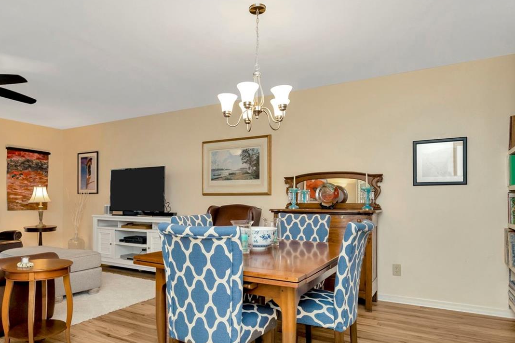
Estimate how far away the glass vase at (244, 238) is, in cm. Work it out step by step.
Endpoints: (245, 219), (244, 253)
Physical size ≈ 22.0 cm
Apparent size = √((245 - 244)² + (253 - 219)²) = 34 px
Focal length ≈ 370 px
Depth = focal length × physical size / apparent size = 370 × 22.0 / 34 = 239.4 cm
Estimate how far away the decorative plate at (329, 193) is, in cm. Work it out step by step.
Endpoints: (327, 182), (327, 208)
Physical size ≈ 26.9 cm
Apparent size = 208 - 182 = 26 px
Depth = focal length × physical size / apparent size = 370 × 26.9 / 26 = 382.8 cm
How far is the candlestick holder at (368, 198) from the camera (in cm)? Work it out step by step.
Endpoints: (367, 184), (368, 210)
Physical size ≈ 26.4 cm
Apparent size = √((368 - 367)² + (210 - 184)²) = 26 px
Depth = focal length × physical size / apparent size = 370 × 26.4 / 26 = 375.7 cm
